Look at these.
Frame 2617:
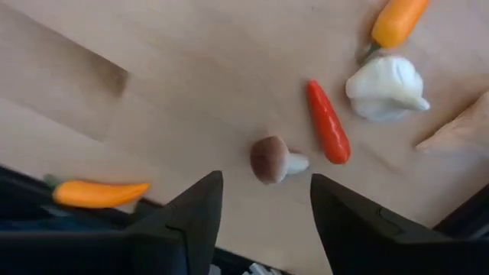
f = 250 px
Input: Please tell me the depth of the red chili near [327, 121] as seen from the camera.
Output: 13.8 centimeters
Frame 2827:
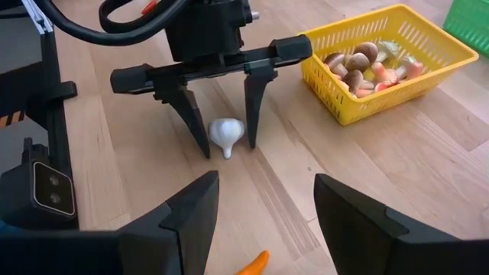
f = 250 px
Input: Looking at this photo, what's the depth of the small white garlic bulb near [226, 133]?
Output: 23.5 centimeters
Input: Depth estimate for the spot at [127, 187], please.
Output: 24.3 centimeters
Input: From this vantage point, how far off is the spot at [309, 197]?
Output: 23.2 centimeters
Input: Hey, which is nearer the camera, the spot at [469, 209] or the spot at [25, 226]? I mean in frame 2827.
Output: the spot at [25, 226]
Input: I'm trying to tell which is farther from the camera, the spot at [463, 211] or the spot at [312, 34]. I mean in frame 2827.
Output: the spot at [312, 34]
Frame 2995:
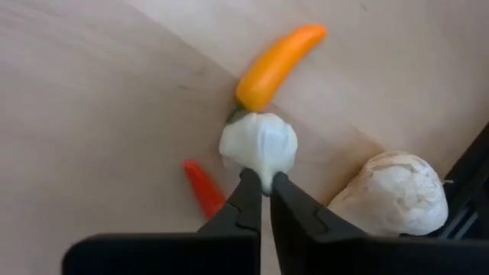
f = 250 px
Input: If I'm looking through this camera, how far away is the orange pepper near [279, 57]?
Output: 11.2 centimeters
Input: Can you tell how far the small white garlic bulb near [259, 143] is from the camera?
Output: 10.7 centimeters
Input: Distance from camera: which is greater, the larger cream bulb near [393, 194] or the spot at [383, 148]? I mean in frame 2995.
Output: the spot at [383, 148]
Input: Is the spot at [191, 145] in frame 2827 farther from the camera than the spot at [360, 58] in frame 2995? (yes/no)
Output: yes
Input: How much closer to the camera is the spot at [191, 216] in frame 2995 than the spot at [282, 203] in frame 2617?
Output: 4.1 centimeters
